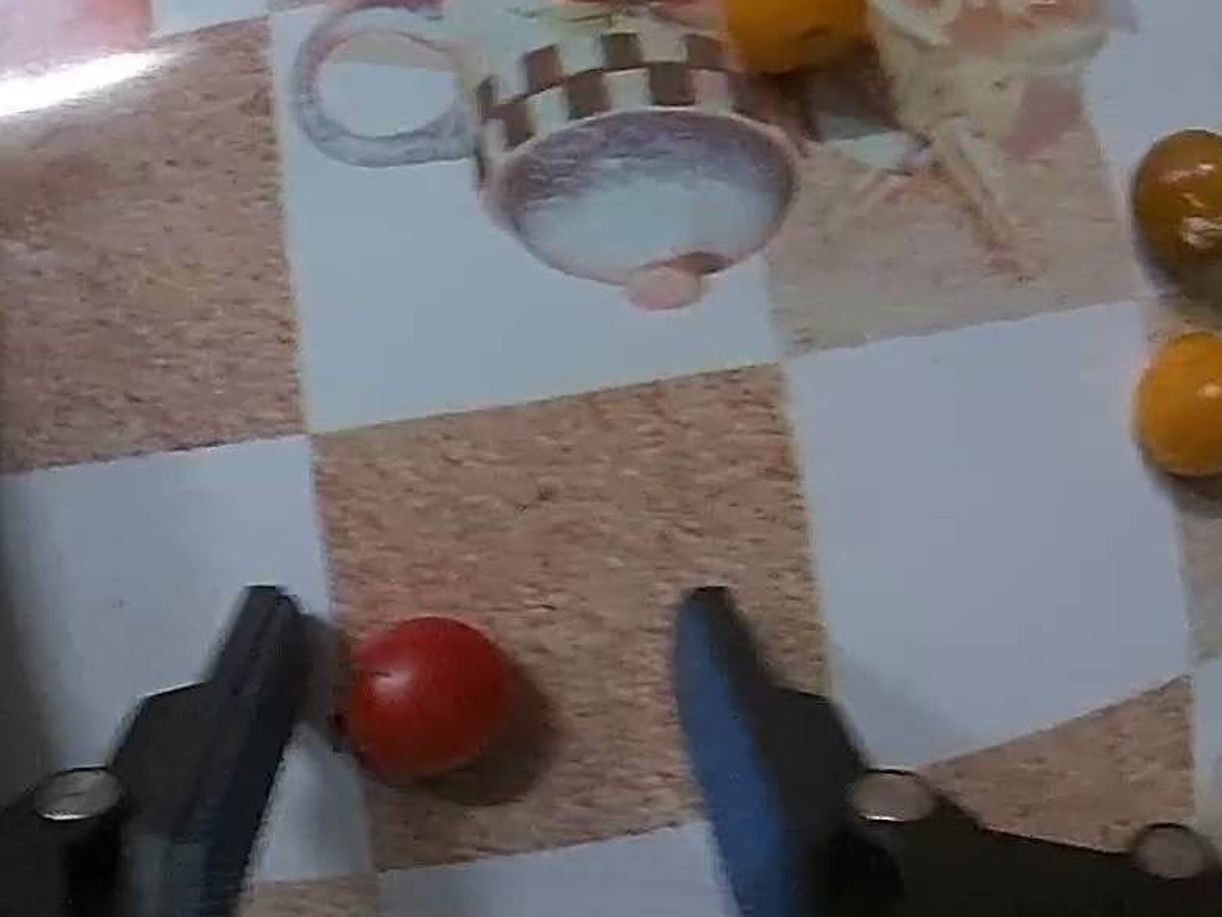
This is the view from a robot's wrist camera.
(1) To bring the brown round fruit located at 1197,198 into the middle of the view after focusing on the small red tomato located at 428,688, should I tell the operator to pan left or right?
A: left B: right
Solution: B
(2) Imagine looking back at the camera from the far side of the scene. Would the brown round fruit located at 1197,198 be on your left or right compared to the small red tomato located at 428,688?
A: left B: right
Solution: A
